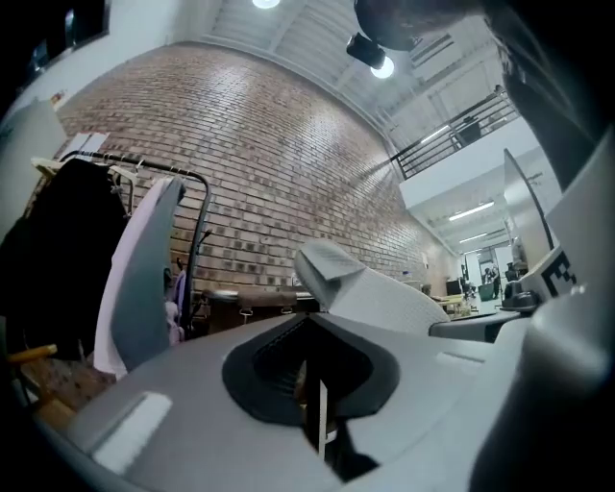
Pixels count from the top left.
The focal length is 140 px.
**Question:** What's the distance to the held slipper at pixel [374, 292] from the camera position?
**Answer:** approx. 7.6 inches

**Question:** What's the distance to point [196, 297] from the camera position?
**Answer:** approx. 22.8 inches

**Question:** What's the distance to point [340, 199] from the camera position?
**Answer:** approx. 54.1 inches

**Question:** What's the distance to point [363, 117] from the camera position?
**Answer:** approx. 124.9 inches

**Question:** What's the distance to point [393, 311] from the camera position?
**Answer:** approx. 6.5 inches

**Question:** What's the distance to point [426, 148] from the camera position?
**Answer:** approx. 114.1 inches

